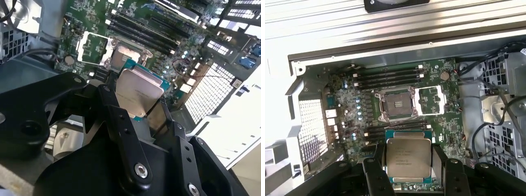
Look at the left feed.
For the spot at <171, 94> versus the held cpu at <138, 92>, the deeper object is the spot at <171, 94>.
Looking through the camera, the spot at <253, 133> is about five hundred twenty-four millimetres away.
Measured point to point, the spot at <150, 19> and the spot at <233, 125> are four hundred eleven millimetres apart.
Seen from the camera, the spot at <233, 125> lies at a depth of five hundred millimetres.
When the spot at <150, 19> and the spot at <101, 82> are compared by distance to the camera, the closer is the spot at <101, 82>.
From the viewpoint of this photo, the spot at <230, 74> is two hundred seventy-one millimetres away.
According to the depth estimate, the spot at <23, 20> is two hundred forty-two millimetres from the camera.
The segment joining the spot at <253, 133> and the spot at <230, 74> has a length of three hundred eighty-one millimetres.
